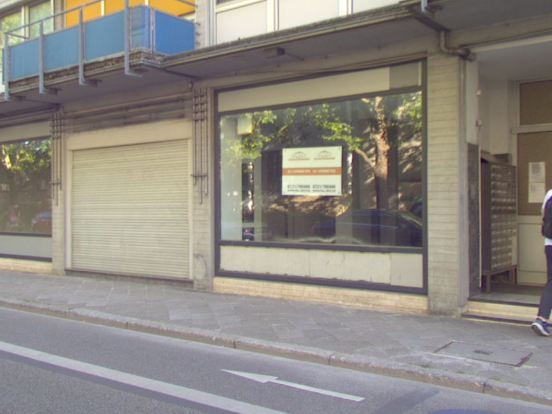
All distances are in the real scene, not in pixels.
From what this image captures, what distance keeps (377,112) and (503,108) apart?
1.85 metres

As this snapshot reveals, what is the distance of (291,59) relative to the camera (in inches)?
371

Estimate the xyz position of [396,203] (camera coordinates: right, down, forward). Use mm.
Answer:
(3075, -88, 16839)

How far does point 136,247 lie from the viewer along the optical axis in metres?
11.4

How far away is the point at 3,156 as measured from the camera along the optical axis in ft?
54.8

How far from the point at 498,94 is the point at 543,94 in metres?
0.61

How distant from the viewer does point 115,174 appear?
1177 cm

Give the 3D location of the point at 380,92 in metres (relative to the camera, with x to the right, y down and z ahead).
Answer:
(1.40, -1.53, 8.79)

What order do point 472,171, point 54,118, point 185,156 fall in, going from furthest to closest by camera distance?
point 54,118 → point 185,156 → point 472,171

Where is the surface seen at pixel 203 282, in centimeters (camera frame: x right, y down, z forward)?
(-123, 124, 1044)

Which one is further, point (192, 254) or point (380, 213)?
point (380, 213)

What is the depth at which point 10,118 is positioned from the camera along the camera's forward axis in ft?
43.7

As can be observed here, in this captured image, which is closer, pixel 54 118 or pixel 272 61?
pixel 272 61

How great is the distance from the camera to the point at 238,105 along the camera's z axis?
1010 cm

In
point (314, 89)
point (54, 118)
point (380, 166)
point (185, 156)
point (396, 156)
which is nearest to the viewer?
point (314, 89)

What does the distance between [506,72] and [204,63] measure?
178 inches

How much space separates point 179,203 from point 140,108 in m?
1.97

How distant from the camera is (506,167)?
971cm

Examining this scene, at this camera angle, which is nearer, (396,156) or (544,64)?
(544,64)

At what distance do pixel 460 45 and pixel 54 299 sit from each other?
7070mm

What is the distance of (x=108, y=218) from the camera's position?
11.9 meters

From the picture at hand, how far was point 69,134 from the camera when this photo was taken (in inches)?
493

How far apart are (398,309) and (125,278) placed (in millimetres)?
5277
